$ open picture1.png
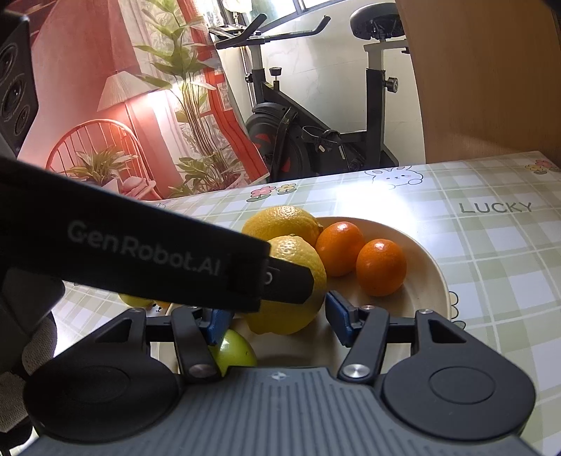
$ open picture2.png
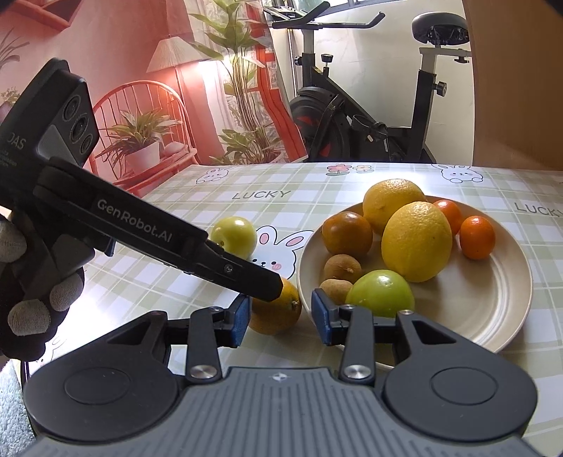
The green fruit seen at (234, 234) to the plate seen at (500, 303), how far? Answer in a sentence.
A straight line from the green fruit seen at (234, 234) to the plate seen at (500, 303) would be 23 centimeters long.
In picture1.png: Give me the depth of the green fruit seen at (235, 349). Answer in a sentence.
The distance between the lens and the green fruit seen at (235, 349) is 12 centimeters.
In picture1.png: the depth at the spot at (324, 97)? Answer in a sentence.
The spot at (324, 97) has a depth from the camera of 118 centimeters.
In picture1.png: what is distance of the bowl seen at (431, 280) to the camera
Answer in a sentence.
The bowl seen at (431, 280) is at a depth of 14 centimeters.
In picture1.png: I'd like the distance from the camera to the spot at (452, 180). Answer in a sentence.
From where the picture was taken, the spot at (452, 180) is about 26 centimeters away.
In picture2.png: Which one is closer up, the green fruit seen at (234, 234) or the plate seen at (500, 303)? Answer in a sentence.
Of the green fruit seen at (234, 234) and the plate seen at (500, 303), the camera is closer to the plate.
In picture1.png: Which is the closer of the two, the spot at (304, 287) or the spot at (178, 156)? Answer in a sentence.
Weighing the spot at (304, 287) against the spot at (178, 156) for camera distance, the nearer is the spot at (304, 287).
